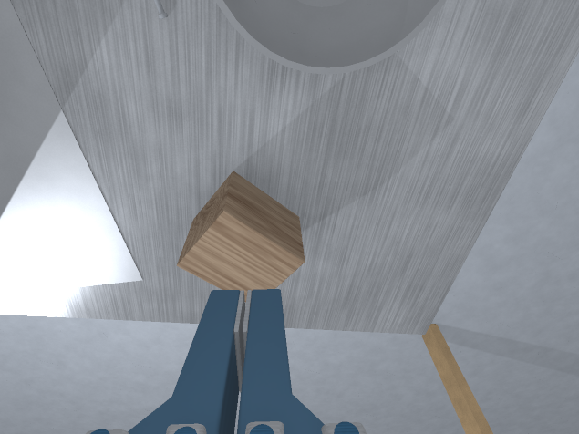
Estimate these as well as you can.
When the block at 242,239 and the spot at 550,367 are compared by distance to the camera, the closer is the block at 242,239.
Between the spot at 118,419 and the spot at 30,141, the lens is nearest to the spot at 30,141.
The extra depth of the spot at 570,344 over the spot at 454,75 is 122 cm.
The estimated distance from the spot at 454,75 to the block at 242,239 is 16 cm.
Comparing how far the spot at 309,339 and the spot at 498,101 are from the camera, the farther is the spot at 309,339.
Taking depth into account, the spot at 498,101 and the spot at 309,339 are 125 cm apart.
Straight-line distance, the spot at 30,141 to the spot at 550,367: 203 cm.
